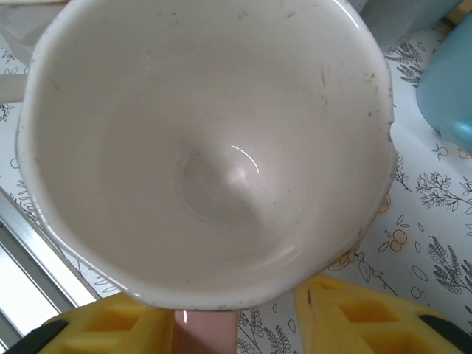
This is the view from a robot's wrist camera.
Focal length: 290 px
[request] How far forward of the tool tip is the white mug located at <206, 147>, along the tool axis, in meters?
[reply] Roughly 0.073 m.
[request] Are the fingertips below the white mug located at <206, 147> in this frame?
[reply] Yes.
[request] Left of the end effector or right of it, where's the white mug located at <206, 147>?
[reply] Going by the photo, left.
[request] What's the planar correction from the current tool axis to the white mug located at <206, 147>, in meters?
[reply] It's 0.017 m left and 0.022 m up in the gripper's frame.
